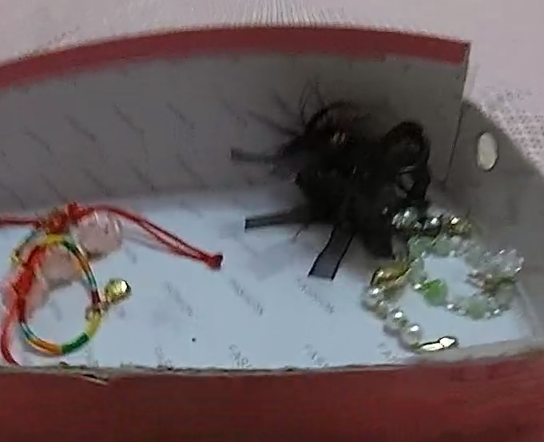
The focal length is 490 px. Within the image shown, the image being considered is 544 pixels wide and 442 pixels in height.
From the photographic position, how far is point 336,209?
0.21 metres

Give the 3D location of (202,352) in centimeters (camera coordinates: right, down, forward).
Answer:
(-2.4, 4.5, 16.2)

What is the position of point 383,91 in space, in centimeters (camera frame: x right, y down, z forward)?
(5.4, -6.3, 22.6)

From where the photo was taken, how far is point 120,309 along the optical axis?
180 mm

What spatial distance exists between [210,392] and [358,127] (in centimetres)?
15.6

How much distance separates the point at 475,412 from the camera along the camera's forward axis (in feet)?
0.37

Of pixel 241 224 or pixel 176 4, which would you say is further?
pixel 176 4

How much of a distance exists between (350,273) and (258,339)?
5.1cm

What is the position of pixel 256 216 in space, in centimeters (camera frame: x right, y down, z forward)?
(-0.7, -0.2, 23.1)

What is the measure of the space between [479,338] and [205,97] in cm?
15.7

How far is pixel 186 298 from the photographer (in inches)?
7.26

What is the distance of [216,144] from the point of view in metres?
0.24

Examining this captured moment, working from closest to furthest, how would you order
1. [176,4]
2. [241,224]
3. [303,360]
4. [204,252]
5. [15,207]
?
1. [303,360]
2. [204,252]
3. [241,224]
4. [15,207]
5. [176,4]

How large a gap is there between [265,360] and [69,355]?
70 millimetres

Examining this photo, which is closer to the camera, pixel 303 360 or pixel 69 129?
pixel 303 360

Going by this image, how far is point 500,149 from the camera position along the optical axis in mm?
208

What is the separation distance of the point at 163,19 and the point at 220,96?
0.45 meters

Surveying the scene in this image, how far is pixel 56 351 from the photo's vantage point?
0.16 meters

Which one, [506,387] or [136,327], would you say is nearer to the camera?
[506,387]

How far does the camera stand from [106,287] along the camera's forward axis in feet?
0.61

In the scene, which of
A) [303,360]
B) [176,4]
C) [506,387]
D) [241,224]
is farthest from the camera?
[176,4]

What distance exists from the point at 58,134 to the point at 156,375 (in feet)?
0.58

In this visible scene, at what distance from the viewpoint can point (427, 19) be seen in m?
0.57
